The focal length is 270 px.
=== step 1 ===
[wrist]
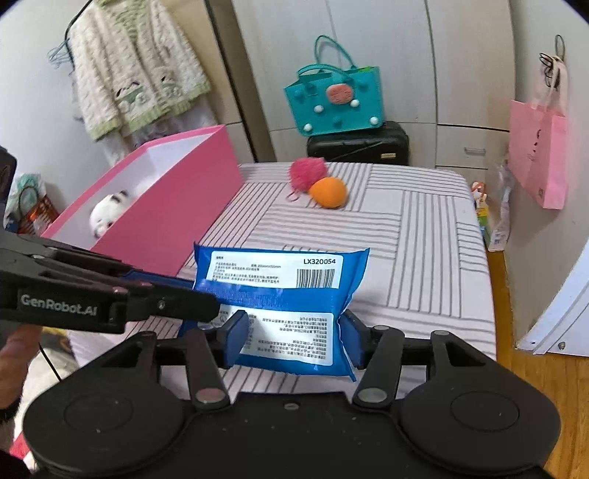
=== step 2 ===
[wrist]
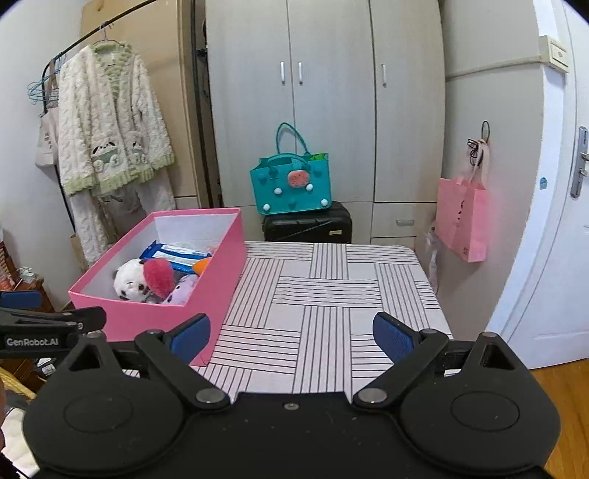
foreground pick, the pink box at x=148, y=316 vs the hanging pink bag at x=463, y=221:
The pink box.
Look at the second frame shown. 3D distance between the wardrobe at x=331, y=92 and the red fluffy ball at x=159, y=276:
102.4 cm.
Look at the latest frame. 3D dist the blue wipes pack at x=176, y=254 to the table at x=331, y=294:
29.0 cm.
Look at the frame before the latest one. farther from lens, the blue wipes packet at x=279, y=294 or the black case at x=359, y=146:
The black case.
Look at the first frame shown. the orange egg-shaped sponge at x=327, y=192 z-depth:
34.3 cm.
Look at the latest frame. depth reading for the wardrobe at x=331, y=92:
100.9 cm.
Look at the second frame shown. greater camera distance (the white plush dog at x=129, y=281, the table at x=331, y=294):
The table.
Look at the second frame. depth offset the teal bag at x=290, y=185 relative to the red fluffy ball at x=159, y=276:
63.0 cm.
